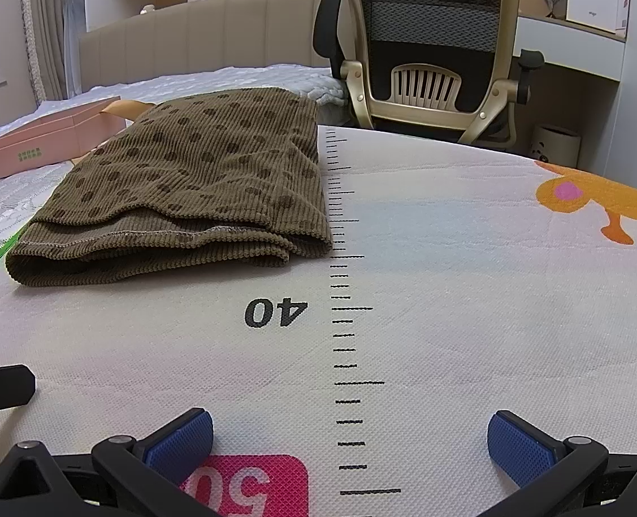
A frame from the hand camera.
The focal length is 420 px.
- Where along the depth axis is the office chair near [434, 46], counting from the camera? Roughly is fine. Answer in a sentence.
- Looking through the camera, the office chair near [434, 46] is about 40 inches away.
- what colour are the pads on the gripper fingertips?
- blue
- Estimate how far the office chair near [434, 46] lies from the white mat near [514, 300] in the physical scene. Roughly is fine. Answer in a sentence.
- The estimated distance from the office chair near [434, 46] to the white mat near [514, 300] is 41 inches.
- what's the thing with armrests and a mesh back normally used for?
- sitting on, e.g. at a desk
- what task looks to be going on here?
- probably folding or handling a garment
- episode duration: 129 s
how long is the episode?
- 129 s
